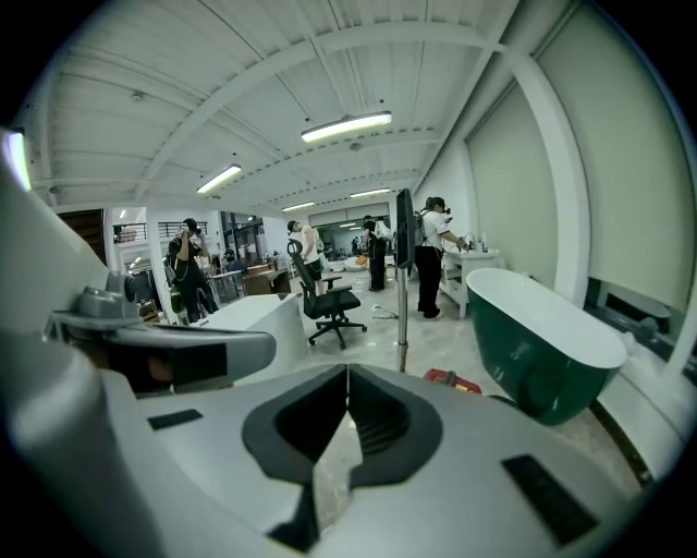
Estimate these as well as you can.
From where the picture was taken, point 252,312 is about 1328mm away.
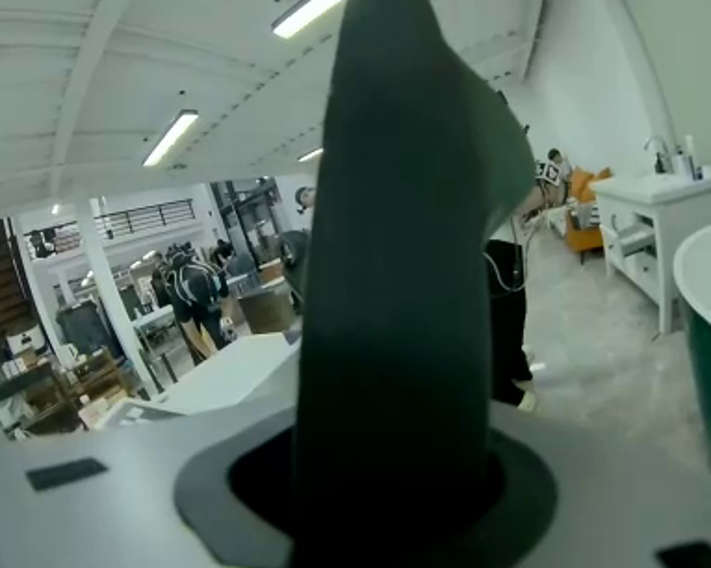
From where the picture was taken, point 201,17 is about 1347mm away.
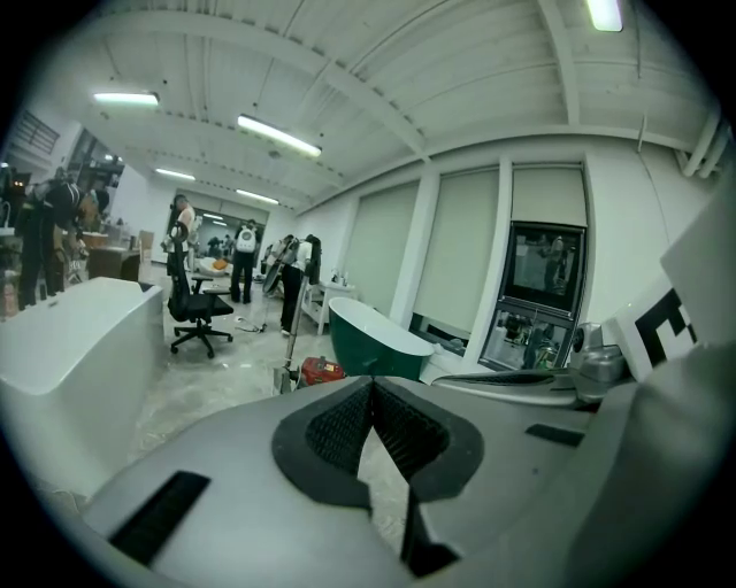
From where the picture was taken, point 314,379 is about 891mm away.
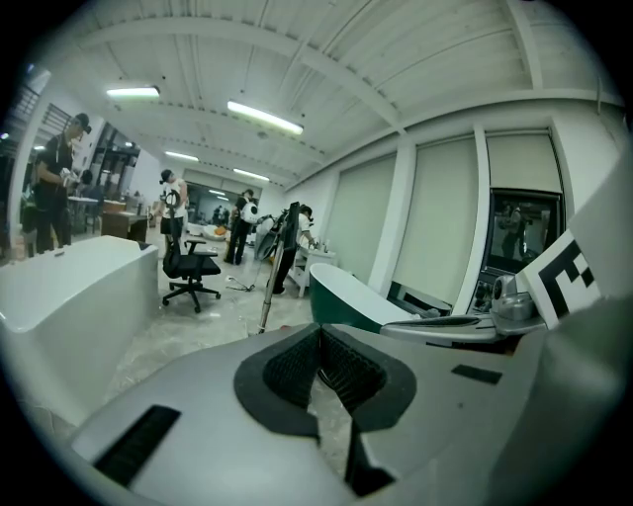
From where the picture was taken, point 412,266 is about 1532mm away.
